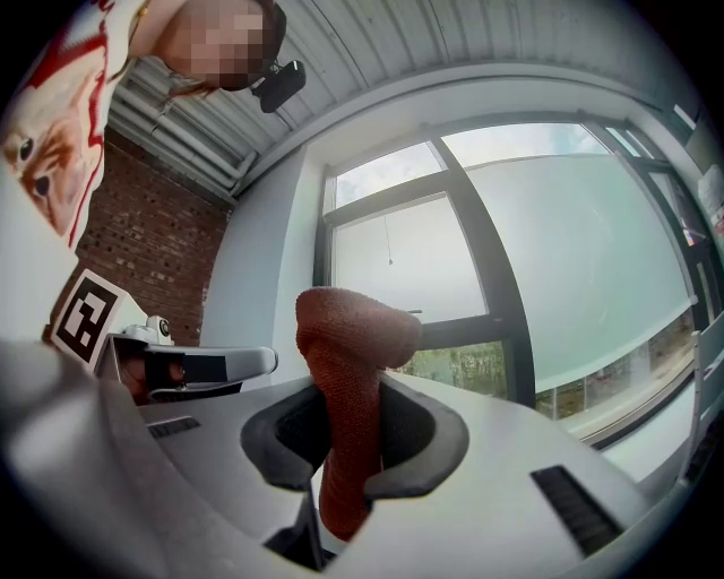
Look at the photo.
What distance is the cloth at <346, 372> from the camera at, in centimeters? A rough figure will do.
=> 8 centimeters from the camera.
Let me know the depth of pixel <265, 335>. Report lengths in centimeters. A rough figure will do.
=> I'd say 71 centimeters.
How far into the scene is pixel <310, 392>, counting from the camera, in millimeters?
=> Roughly 73 millimeters.
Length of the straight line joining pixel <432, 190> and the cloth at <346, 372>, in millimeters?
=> roughly 1133 millimeters
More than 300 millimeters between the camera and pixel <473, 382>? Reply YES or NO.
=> YES
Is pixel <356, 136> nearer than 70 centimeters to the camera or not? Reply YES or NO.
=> NO
